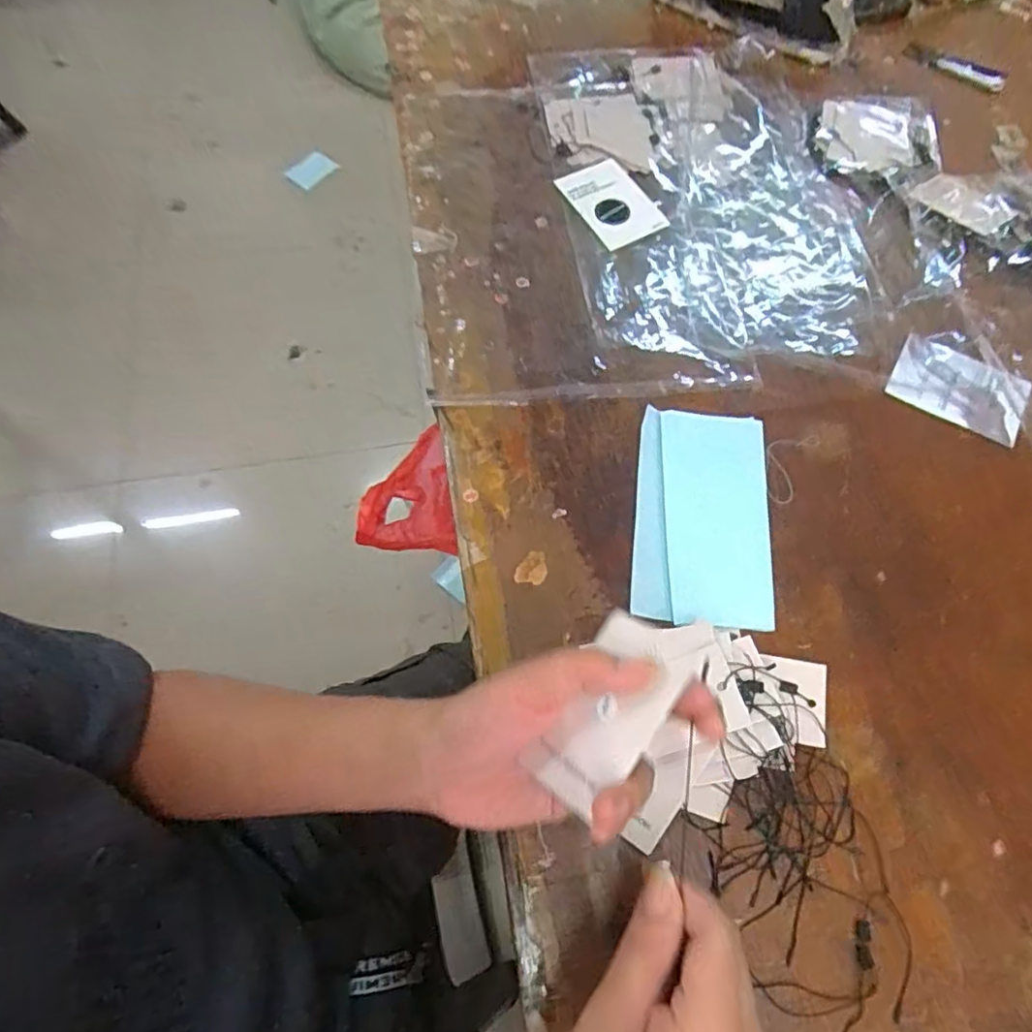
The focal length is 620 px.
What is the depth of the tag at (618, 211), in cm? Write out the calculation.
Opposite edges: (583, 168), (642, 240)
Physical size ~ 8.0 cm
Size in pixels = sqrt((642 - 583)**2 + (240 - 168)**2) = 93 px
Distance from the camera = focal length * physical size / size in pixels = 620 * 8.0 / 93 = 53.3 cm
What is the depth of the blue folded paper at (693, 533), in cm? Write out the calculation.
Opposite edges: (701, 414), (703, 623)
Physical size ~ 14.1 cm
Size in pixels = sqrt((703 - 701)**2 + (623 - 414)**2) = 209 px
Distance from the camera = focal length * physical size / size in pixels = 620 * 14.1 / 209 = 41.8 cm
